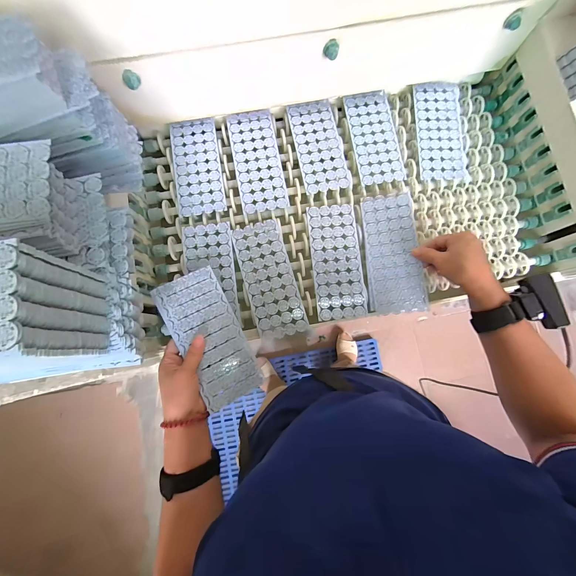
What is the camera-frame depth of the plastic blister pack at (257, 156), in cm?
51.4
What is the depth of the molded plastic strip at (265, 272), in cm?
47.6
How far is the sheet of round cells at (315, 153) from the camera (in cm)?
52.1
